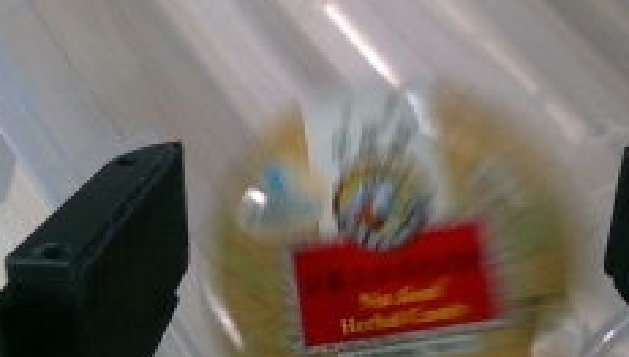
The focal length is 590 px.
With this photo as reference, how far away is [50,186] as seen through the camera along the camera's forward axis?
0.228 meters

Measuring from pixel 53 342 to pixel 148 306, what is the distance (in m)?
0.018

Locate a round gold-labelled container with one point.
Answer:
[396, 279]

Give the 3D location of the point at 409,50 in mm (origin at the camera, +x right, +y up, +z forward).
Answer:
(39, 52, 235)

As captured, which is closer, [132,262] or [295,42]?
[132,262]

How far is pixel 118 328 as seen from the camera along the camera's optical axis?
0.250ft

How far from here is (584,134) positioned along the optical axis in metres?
0.225

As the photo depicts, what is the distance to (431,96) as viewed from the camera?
0.231 m

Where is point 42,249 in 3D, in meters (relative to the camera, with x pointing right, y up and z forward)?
(-0.031, -0.008, 0.069)

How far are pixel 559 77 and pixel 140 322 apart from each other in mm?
201

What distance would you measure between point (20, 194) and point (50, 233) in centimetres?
17.4

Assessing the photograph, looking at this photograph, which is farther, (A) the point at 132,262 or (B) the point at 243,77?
(B) the point at 243,77

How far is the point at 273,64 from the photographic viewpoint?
0.236 m

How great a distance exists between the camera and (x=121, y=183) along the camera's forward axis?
0.086 m

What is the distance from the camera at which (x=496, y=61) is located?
9.18 inches

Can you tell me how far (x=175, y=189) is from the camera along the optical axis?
0.096 metres

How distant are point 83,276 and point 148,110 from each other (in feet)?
0.574
